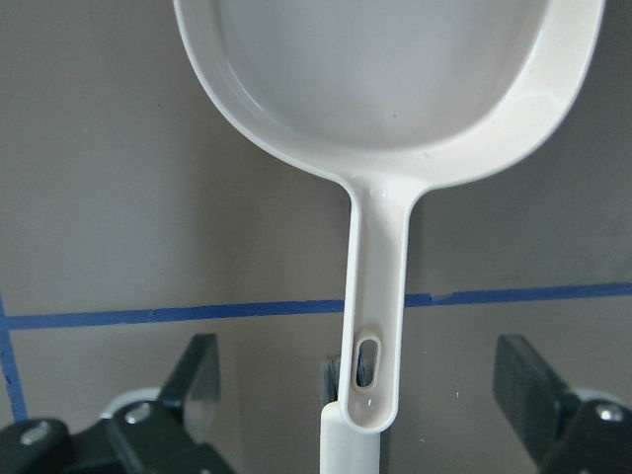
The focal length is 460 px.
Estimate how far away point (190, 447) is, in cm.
8.5
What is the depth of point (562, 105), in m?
0.27
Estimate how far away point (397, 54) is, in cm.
27.5
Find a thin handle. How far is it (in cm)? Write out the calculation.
Location: (380, 207)
Opposite edges: (370, 432), (384, 185)
Size in the image = sqrt((384 - 370)^2 + (432 - 185)^2) = 247 px
Real size: about 13.0 cm
Depth = focal length * real size / size in the image = 460 * 13.0 / 247 = 24.2 cm
